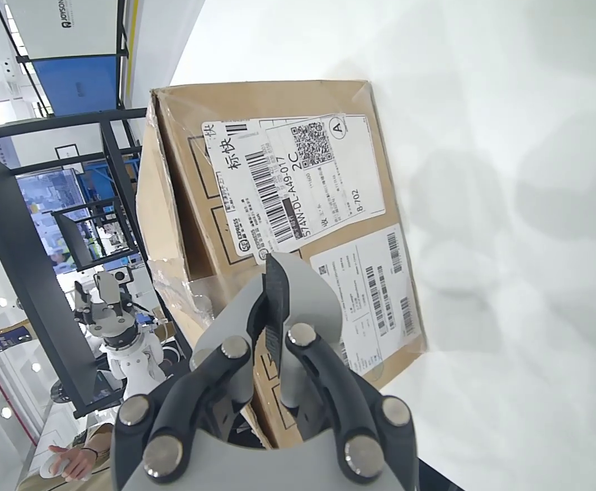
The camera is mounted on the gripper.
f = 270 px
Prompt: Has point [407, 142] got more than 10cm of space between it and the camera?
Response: Yes

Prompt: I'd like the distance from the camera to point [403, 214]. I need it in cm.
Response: 22.7cm

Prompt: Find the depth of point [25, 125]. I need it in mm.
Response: 606mm

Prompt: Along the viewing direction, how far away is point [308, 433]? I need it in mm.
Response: 80mm

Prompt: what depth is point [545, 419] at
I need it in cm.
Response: 17.7cm

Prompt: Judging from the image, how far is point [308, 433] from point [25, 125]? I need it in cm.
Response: 93.7cm

